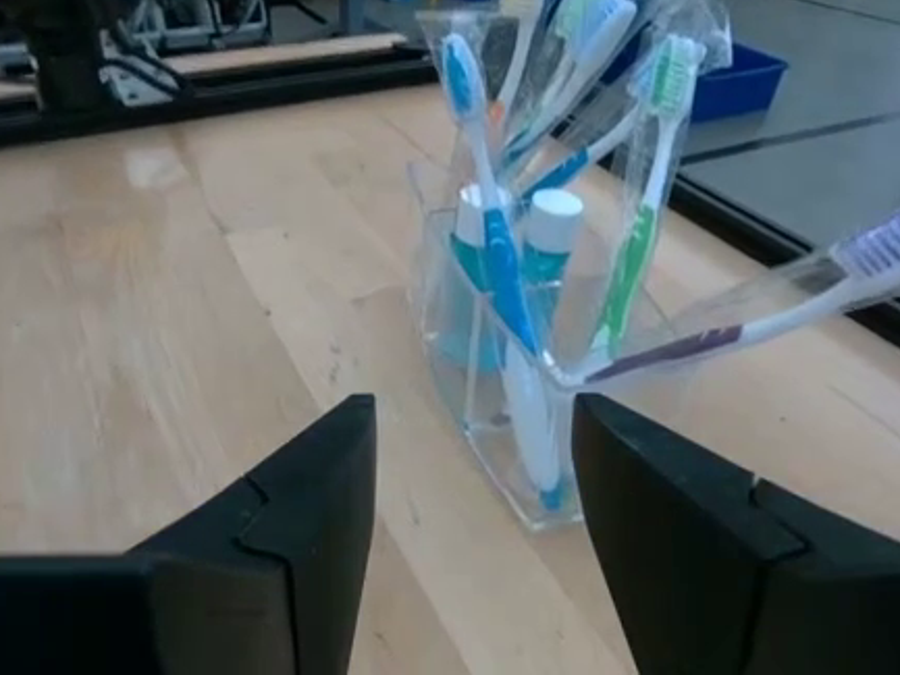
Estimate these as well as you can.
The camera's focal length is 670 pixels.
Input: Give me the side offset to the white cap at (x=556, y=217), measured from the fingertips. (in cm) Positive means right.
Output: 5.0
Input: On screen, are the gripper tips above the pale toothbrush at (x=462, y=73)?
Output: no
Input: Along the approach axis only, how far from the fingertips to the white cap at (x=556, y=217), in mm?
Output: 179
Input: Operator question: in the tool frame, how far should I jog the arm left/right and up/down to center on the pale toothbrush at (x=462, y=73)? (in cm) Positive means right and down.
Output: 0.8, -4.8
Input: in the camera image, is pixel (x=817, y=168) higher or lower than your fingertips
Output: higher
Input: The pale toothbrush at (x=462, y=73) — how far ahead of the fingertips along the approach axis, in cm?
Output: 15.8
